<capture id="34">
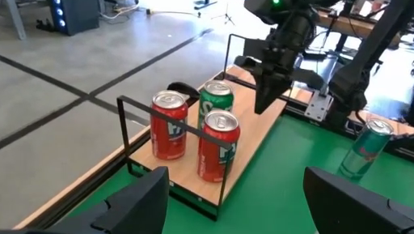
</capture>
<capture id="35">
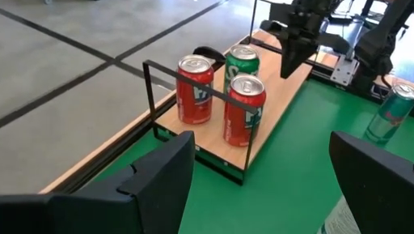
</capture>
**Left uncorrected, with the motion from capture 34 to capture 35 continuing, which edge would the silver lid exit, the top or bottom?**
top

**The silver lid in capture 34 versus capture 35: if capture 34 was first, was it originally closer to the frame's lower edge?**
yes

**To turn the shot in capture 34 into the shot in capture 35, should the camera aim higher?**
no

